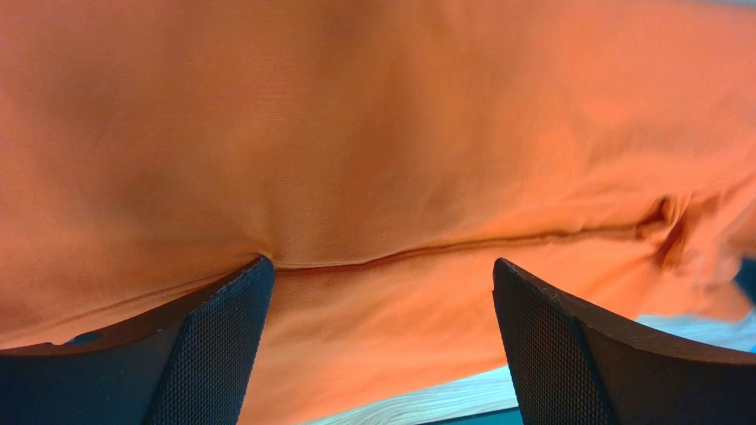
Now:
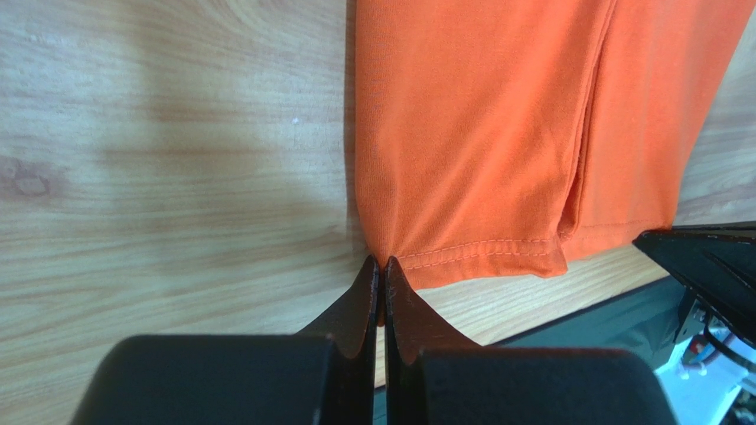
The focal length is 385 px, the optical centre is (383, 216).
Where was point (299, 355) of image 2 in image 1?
on the gripper
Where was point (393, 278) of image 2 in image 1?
on the gripper
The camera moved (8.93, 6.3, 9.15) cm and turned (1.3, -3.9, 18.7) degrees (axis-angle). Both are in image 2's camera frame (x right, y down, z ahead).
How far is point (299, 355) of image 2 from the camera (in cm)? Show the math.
Match in image 1: it moves with the camera, so can't triangulate
Depth ≈ 3.2 cm
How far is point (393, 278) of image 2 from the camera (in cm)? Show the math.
Match in image 1: it moves with the camera, so can't triangulate
Depth ≈ 11.8 cm
